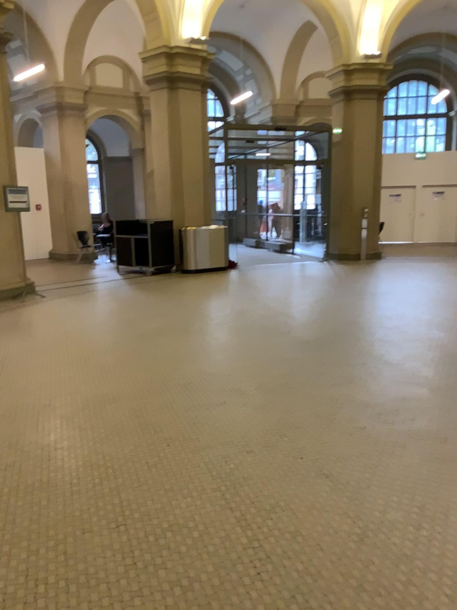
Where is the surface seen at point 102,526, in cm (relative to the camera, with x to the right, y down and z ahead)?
(-60, 105, 237)

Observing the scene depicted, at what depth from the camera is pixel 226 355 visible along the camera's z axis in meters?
4.97

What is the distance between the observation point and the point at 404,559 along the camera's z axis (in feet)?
6.98

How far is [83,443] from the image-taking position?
10.5 ft

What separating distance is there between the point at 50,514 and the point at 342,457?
1632 mm

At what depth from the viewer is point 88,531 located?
2340mm

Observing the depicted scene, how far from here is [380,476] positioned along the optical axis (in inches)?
109

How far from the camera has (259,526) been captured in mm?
2354

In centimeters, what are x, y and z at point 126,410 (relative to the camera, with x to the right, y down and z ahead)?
(-76, 79, 371)

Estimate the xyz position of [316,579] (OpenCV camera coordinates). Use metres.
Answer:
(0.35, 1.11, 2.03)

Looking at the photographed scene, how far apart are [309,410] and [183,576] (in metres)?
1.83

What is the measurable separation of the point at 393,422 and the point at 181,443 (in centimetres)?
145

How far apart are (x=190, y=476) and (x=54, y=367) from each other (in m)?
2.37

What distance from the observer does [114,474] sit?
2.82 meters

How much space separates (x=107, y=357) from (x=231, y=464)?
7.84 ft

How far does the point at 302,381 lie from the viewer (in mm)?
4254

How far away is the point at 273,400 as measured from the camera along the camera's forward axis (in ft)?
12.7
